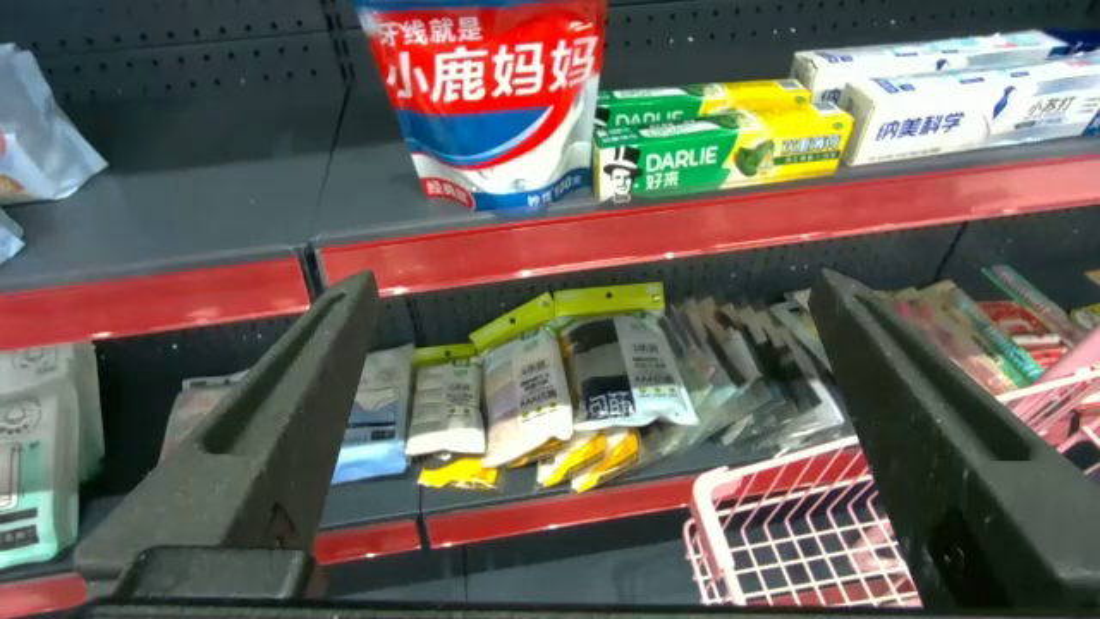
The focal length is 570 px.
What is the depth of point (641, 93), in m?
0.444
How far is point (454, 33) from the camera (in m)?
0.336
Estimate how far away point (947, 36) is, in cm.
66.8
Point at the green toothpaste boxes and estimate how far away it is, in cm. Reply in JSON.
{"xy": [722, 147], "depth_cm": 39.8}
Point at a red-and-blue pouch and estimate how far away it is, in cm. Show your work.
Pixel: (490, 95)
Edges: (392, 104), (595, 104)
Apparent size = 595 − 392 = 203 px
Physical size ≈ 13.3 cm
Distance = focal length × physical size / apparent size = 570 × 13.3 / 203 = 37.3 cm
